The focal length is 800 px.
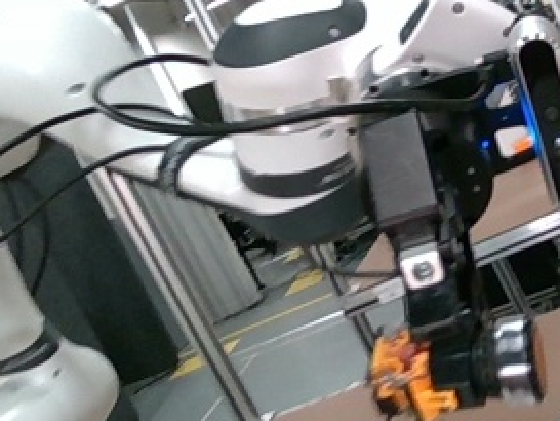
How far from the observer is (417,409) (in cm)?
50.3

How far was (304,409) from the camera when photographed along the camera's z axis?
1.58 m

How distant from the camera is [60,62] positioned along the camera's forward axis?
0.57 metres

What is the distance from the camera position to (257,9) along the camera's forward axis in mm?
493

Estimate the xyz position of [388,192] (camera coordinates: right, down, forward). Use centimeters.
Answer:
(6.6, -1.1, 47.3)

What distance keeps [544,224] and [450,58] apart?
68.41 inches

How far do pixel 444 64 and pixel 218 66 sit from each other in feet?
0.45

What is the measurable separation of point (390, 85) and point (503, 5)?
8.8 cm

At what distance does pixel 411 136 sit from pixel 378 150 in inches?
0.86

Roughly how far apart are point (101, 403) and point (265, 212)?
1.665 feet

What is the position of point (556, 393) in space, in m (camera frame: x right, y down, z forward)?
(0.401, 0.267, 1.111)

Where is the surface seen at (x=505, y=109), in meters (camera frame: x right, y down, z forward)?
(0.138, -0.062, 0.473)

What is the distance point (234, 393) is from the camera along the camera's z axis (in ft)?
5.13

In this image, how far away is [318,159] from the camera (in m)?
0.48

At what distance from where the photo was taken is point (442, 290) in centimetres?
48.6

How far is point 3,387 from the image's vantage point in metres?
0.87

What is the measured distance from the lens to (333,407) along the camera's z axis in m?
1.52

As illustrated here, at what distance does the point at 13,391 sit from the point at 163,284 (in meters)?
0.67
